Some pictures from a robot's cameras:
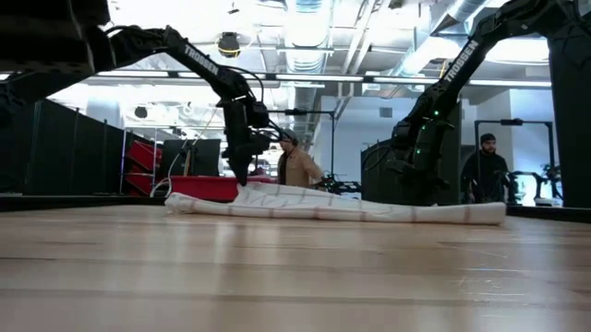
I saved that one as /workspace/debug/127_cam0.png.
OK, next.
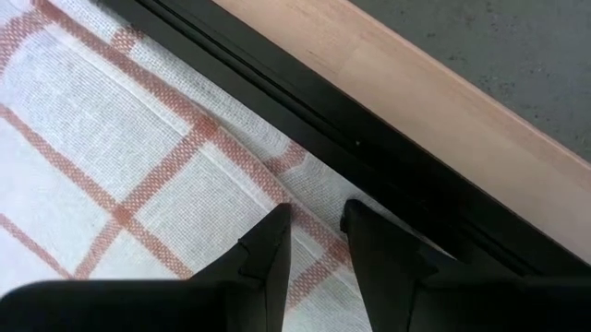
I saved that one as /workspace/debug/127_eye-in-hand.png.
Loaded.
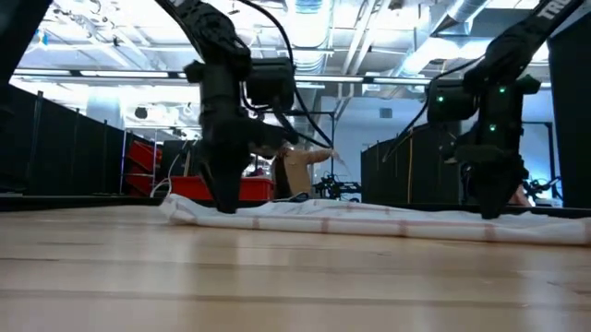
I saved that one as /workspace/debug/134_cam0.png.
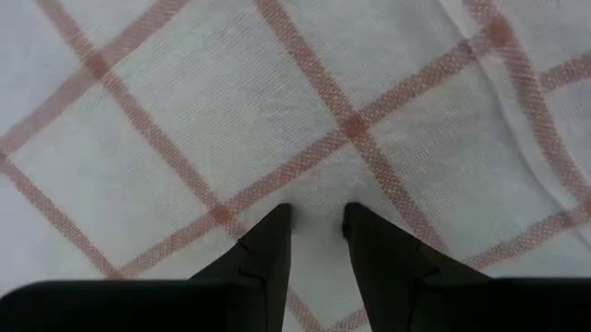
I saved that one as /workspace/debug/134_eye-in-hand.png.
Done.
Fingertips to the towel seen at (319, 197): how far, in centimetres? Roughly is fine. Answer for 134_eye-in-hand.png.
1
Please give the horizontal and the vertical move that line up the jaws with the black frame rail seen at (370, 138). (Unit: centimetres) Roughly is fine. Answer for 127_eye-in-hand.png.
right 1, up 3
